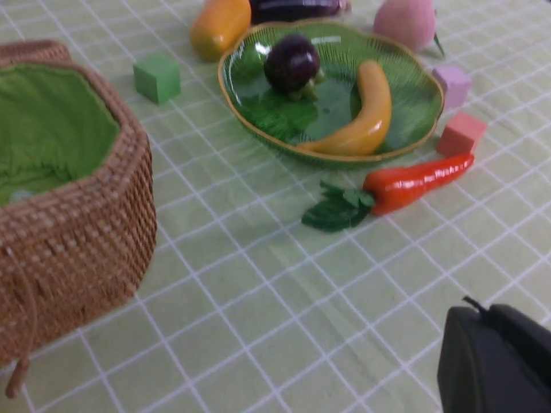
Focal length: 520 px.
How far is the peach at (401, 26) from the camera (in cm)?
66.3
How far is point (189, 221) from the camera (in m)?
0.486
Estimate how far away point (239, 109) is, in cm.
57.6
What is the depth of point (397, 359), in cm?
41.4
